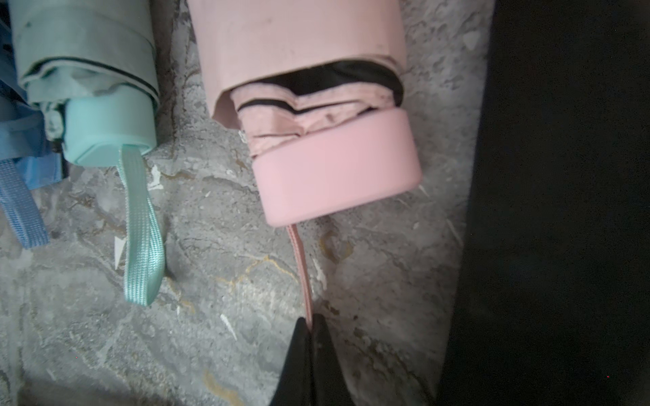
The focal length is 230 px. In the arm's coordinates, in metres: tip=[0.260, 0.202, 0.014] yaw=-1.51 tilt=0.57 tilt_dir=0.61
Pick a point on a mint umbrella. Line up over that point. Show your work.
Mint umbrella: at (105, 122)
Where the gripper would land: (318, 324)
Offset right in the image ≈ -0.083 m
Offset up in the image ≈ 0.080 m
Image right, in the arm's axes = (cos(yaw), sin(yaw)) = (cos(-1.51), sin(-1.51)) = (0.061, -0.998)
Image up, in the arm's axes = (-sin(yaw), cos(yaw)) = (0.998, 0.061)
Move = offset right × image right + offset up × image up = -0.083 × (0.061, -0.998) + 0.080 × (0.998, 0.061) = (0.075, 0.088) m
New position = tip + move = (0.260, 0.202) + (0.075, 0.088) = (0.335, 0.290) m
Length of the move = √(0.075² + 0.088²) = 0.116 m
Already lined up (within 0.02 m)? 0.116 ≥ 0.02, so no
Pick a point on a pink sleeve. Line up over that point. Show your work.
Pink sleeve: at (299, 45)
Where the gripper would land: (318, 324)
Offset right in the image ≈ 0.006 m, ignoring height (the point only appears left of the landing spot because of the viewpoint)
Offset up in the image ≈ 0.090 m
Image right, in the arm's axes = (cos(yaw), sin(yaw)) = (cos(-1.51), sin(-1.51)) = (0.061, -0.998)
Image up, in the arm's axes = (-sin(yaw), cos(yaw)) = (0.998, 0.061)
Move = offset right × image right + offset up × image up = 0.006 × (0.061, -0.998) + 0.090 × (0.998, 0.061) = (0.090, 0.000) m
New position = tip + move = (0.260, 0.202) + (0.090, 0.000) = (0.350, 0.202) m
Length of the move = √(0.090² + 0.000²) = 0.090 m
Already lined up (within 0.02 m)? 0.090 ≥ 0.02, so no
